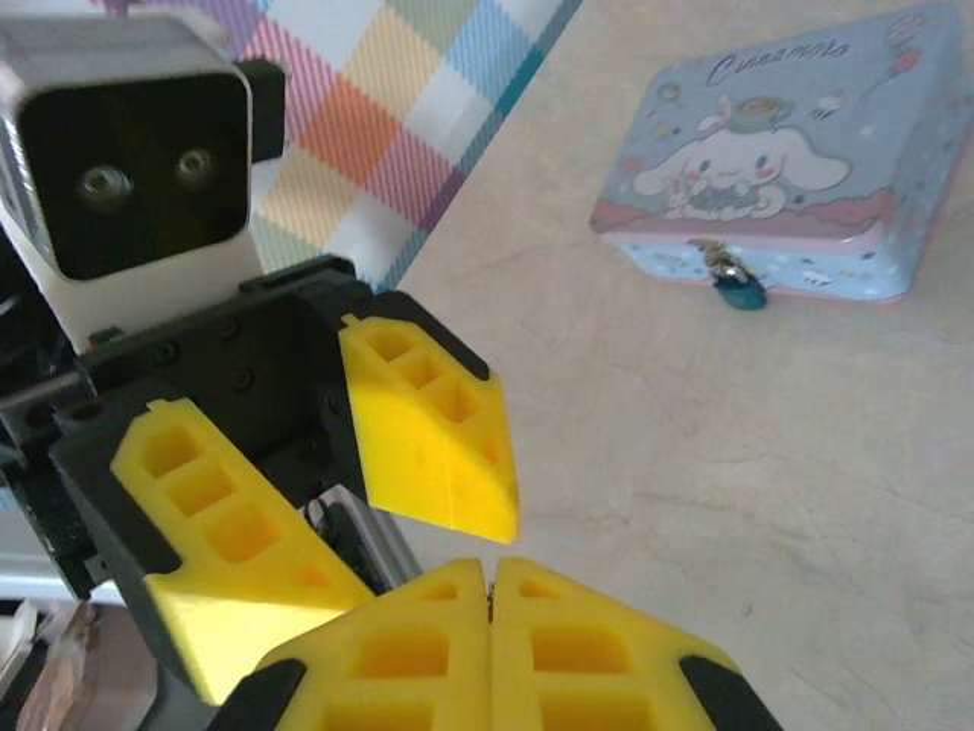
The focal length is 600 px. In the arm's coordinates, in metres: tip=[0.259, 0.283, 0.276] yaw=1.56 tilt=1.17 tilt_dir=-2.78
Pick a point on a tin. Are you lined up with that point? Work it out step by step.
Tin: at (792, 169)
Spot straight below the gripper: (888, 693)
Gap right in the picture ≈ 0.050 m (as if seen from straight overhead; perspective puts the point's pixel left of the landing spot)
Gap up in the picture ≈ 0.231 m
Picture right, in the arm's axes = (cos(yaw), sin(yaw)) = (cos(1.56), sin(1.56)) = (0.011, 1.000)
Picture up, in the arm's axes = (-sin(yaw), cos(yaw)) = (-1.000, 0.011)
Move = gap right × picture right + gap up × picture up = 0.050 × (0.011, 1.000) + 0.231 × (-1.000, 0.011) = (-0.230, 0.053) m
New position = tip + move = (0.259, 0.283) + (-0.230, 0.053) = (0.029, 0.336) m
Distance to move = √((-0.230)² + 0.053²) = 0.236 m
Lined up (within 0.02 m)? 0.236 ≥ 0.02, so no
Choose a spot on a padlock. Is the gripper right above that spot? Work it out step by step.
Padlock: at (741, 291)
Spot straight below the gripper: (888, 693)
Gap right in the picture ≈ -0.003 m
Gap up in the picture ≈ 0.212 m
Picture right, in the arm's axes = (cos(yaw), sin(yaw)) = (cos(1.56), sin(1.56)) = (0.011, 1.000)
Picture up, in the arm's axes = (-sin(yaw), cos(yaw)) = (-1.000, 0.011)
Move = gap right × picture right + gap up × picture up = -0.003 × (0.011, 1.000) + 0.212 × (-1.000, 0.011) = (-0.212, -0.001) m
New position = tip + move = (0.259, 0.283) + (-0.212, -0.001) = (0.047, 0.282) m
Distance to move = √((-0.212)² + (-0.001)²) = 0.212 m
Lined up (within 0.02 m)? 0.212 ≥ 0.02, so no
